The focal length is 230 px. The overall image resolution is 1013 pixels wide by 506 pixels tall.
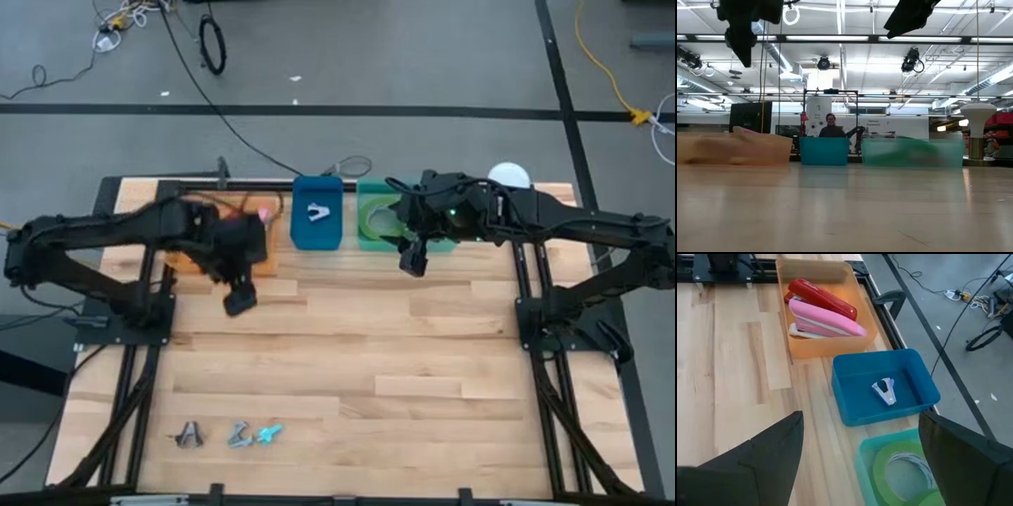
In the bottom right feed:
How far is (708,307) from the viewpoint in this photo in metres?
0.495

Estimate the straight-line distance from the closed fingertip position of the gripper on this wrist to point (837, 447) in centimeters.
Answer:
30.8

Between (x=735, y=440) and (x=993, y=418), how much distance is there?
1713 mm

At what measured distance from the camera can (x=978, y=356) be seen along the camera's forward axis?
6.191ft

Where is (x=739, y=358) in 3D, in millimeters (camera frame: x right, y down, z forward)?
(-209, -42, 446)

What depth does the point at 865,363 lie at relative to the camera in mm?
459

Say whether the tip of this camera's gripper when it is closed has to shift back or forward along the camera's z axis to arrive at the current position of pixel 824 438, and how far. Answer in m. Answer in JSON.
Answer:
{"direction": "forward", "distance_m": 0.292}

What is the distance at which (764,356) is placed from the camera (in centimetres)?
46.2

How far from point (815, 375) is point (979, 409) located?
1.520 m

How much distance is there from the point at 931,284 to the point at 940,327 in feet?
2.112

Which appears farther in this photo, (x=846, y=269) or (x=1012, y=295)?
(x=1012, y=295)

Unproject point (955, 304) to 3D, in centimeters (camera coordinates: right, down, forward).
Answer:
(109.2, -74.8, 224.0)

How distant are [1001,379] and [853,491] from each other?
74.36 inches

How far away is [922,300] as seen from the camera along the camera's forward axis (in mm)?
2153

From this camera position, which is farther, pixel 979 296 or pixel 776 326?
pixel 979 296

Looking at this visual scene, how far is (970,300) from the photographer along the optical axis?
2.192 metres

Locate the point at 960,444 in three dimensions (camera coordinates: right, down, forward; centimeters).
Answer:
(3.8, 2.1, 7.5)

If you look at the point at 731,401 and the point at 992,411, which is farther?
the point at 992,411

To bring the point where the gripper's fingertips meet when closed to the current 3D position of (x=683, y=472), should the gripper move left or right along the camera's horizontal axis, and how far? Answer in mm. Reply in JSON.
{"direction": "left", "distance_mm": 34}

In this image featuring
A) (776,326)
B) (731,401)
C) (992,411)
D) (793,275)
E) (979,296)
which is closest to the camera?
(731,401)

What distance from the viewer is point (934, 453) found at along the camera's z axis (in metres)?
0.091

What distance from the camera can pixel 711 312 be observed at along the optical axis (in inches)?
19.30

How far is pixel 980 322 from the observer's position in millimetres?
2156

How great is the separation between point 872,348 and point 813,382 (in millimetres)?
172

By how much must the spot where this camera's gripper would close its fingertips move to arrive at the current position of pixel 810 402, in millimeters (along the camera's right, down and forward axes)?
(-75, 24, 322)

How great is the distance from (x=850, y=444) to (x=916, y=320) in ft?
5.911

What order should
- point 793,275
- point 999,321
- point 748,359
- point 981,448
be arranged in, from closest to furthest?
point 981,448 → point 748,359 → point 793,275 → point 999,321
